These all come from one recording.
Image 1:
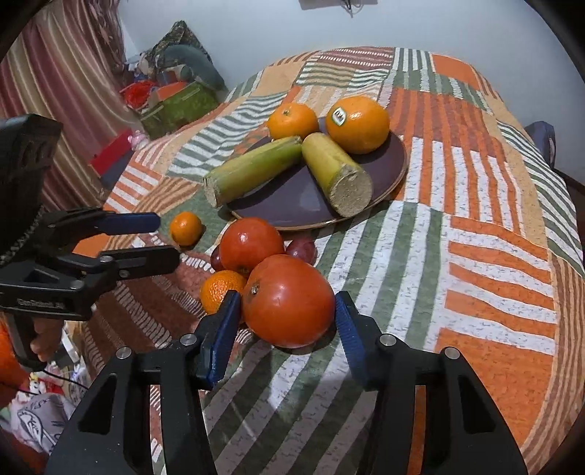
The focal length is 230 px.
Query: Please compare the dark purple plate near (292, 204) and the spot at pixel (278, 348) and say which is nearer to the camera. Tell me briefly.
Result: Closer: the spot at pixel (278, 348)
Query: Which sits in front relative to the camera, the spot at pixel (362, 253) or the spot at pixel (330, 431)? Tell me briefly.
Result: Going with the spot at pixel (330, 431).
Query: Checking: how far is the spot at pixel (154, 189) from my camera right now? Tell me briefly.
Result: Close to 33.5 centimeters.
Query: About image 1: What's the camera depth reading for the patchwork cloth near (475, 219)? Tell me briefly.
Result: About 13.5 centimeters from the camera.
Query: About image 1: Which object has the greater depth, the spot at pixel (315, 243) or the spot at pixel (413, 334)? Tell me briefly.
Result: Looks like the spot at pixel (315, 243).
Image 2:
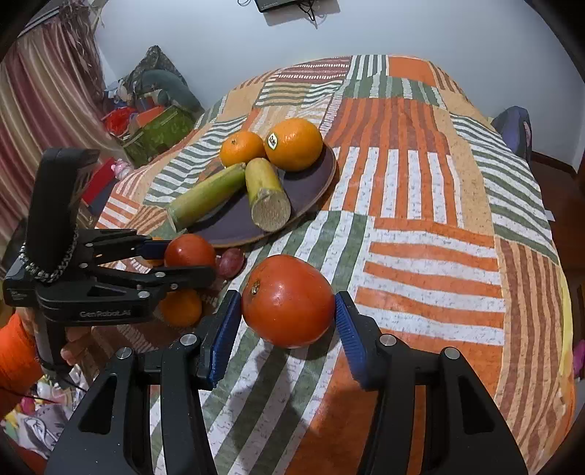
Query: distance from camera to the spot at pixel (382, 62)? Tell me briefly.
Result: 41.3 centimeters, roughly.
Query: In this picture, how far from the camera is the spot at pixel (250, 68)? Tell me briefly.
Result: I'd estimate 110.1 centimeters.
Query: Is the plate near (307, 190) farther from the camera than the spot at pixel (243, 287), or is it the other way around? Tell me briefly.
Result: The farther one is the plate near (307, 190).
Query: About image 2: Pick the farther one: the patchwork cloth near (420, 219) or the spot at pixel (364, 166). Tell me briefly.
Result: The spot at pixel (364, 166) lies farther out.
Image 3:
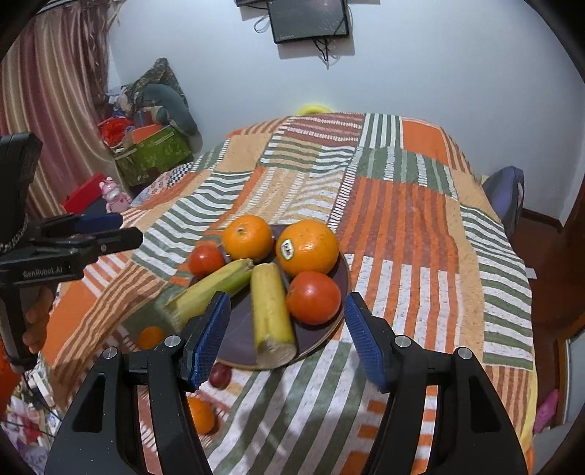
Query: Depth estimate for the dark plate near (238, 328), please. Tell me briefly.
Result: Looks like 22.5 centimeters.
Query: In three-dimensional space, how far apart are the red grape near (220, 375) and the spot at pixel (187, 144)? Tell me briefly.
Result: Around 180.6 centimeters, point to point.
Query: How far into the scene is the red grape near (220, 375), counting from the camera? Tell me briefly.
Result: Its depth is about 17.9 centimeters.
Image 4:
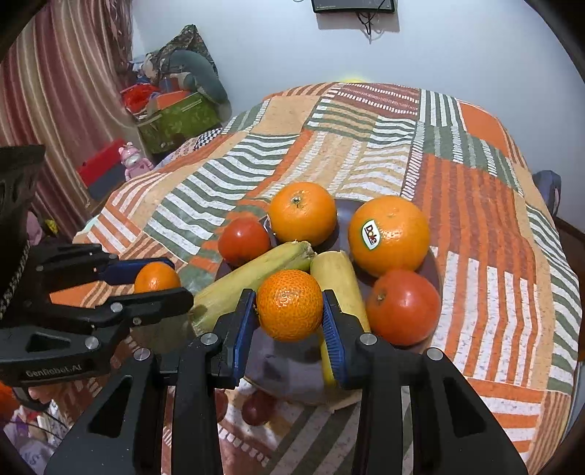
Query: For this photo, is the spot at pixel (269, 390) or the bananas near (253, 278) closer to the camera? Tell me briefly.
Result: Looks like the spot at pixel (269, 390).
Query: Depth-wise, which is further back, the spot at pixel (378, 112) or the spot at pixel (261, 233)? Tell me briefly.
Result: The spot at pixel (378, 112) sits farther back.
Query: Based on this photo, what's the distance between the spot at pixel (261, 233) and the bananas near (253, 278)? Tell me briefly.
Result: That's roughly 4.7 centimeters.
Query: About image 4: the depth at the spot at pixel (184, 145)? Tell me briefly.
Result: The depth is 93.5 centimeters.
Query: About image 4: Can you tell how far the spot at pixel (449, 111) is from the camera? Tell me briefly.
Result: 33.6 centimeters from the camera.
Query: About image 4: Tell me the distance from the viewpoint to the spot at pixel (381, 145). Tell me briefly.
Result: It's roughly 32.2 centimeters from the lens.
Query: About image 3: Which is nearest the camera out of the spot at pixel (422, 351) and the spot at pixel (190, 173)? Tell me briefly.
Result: The spot at pixel (422, 351) is closer to the camera.
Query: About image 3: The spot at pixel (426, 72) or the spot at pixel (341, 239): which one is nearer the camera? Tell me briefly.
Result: Pretty sure it's the spot at pixel (341, 239).
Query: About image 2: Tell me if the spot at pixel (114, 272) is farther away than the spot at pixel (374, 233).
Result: No.
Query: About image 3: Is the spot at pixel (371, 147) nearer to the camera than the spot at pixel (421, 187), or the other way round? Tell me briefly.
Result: The spot at pixel (421, 187) is the nearer one.
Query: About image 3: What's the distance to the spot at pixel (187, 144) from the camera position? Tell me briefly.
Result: The spot at pixel (187, 144) sits about 156.4 centimeters away.
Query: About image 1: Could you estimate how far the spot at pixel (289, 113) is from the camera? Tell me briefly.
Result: Its depth is about 23.4 centimeters.
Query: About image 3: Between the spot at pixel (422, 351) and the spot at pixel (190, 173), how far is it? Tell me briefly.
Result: Around 59.7 centimeters, point to point.
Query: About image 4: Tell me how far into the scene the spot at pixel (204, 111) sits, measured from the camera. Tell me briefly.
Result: That's 130.2 centimeters.
